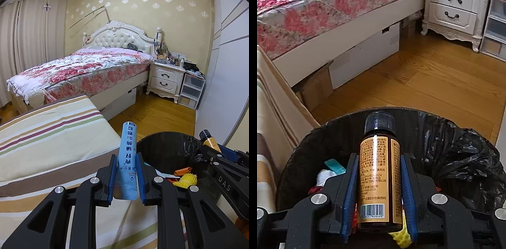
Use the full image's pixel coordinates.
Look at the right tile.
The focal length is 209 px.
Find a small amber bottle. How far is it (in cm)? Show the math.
Pixel: (379, 177)
Endpoints: (359, 172), (401, 172)
Apparent size = 401 - 359 = 42 px
Actual size ≈ 2.2 cm
Distance from the camera = focal length * actual size / apparent size = 209 * 2.2 / 42 = 10.9 cm
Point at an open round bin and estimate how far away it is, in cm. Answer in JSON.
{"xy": [467, 157], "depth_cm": 25.0}
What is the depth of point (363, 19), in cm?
109.2
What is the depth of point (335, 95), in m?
1.204
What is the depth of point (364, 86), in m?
1.265
